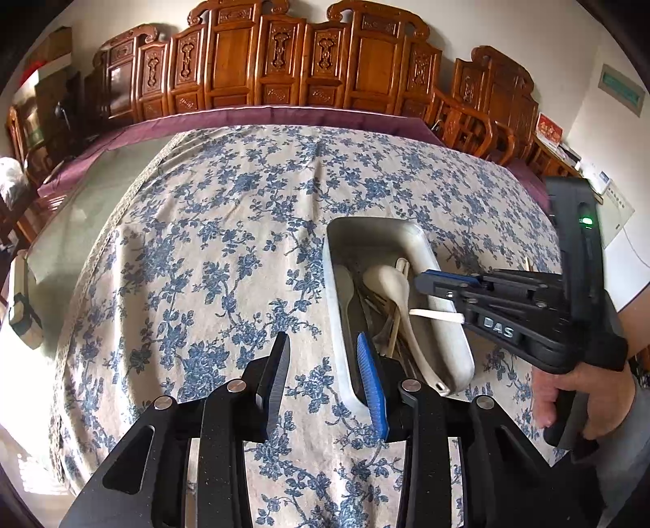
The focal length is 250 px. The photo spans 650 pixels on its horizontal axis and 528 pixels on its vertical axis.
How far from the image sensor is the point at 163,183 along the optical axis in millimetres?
383

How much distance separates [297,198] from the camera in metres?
0.382

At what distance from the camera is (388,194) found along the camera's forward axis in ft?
1.371

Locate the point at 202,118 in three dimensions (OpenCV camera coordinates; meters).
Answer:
(-0.548, -0.708, 0.860)

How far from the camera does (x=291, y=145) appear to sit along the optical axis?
1.614 feet

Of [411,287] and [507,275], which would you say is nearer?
[507,275]

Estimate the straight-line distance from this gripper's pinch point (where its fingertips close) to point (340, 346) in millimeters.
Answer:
78

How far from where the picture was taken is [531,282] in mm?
149

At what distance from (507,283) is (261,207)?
332mm

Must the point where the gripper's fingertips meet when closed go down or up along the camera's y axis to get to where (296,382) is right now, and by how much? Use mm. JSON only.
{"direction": "down", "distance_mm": 67}

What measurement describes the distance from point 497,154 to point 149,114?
1.728 metres

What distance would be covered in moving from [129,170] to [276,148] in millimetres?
358

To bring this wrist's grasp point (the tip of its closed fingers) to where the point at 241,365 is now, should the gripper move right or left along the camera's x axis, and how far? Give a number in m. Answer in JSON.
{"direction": "left", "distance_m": 0.082}

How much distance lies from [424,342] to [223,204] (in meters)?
0.343

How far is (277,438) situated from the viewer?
0.190m

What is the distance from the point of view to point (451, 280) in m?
0.179

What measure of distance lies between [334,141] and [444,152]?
33.4cm

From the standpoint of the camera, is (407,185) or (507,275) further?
(407,185)

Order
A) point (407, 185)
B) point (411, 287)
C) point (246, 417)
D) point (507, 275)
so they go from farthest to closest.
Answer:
point (407, 185) > point (411, 287) > point (507, 275) > point (246, 417)

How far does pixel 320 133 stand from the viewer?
54.8cm

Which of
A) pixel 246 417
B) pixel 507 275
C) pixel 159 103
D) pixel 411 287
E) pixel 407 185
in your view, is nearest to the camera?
pixel 246 417

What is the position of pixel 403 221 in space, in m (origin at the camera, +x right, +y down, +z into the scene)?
(0.098, -0.068, 0.293)

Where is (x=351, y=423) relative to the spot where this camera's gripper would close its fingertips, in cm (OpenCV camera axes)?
(2.5, 10.3, 7.5)

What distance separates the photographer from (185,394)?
199 millimetres

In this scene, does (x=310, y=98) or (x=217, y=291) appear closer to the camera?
(x=217, y=291)

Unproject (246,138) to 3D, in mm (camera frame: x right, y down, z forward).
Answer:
(-184, -325, 503)

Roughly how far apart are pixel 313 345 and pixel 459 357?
0.495 feet
